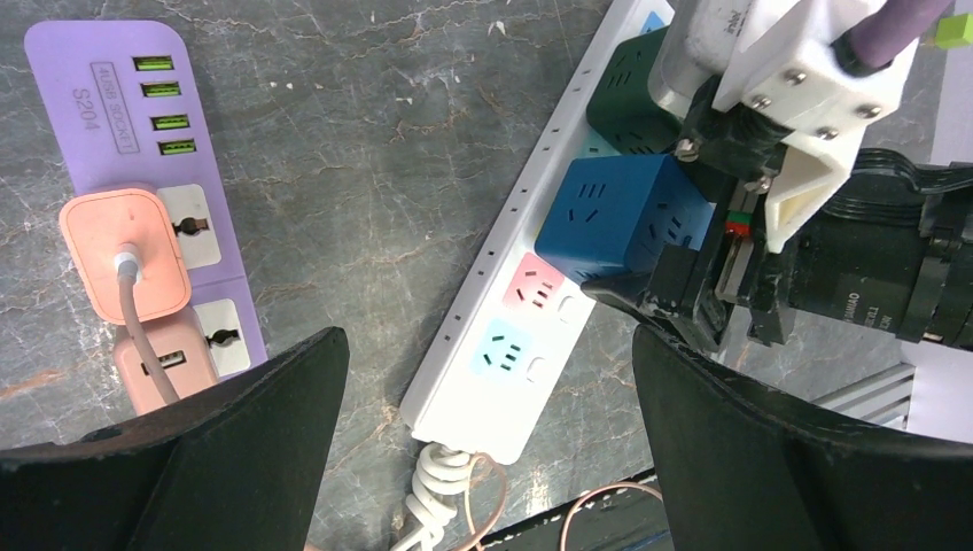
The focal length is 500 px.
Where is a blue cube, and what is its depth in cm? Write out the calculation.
Pixel: (613, 211)
Edges: (543, 226), (705, 200)
Size in the image = √((705 − 543)² + (226 − 200)²) = 164 px
Actual size ≈ 8.2 cm
Distance = focal length × actual size / size in the image = 500 × 8.2 / 164 = 25.0 cm
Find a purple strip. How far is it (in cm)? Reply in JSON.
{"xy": [119, 127], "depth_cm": 18.5}
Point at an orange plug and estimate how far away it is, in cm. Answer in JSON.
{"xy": [124, 254], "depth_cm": 15.2}
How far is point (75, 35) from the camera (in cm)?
17.5
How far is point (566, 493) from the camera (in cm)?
37.4
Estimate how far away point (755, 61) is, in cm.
9.6
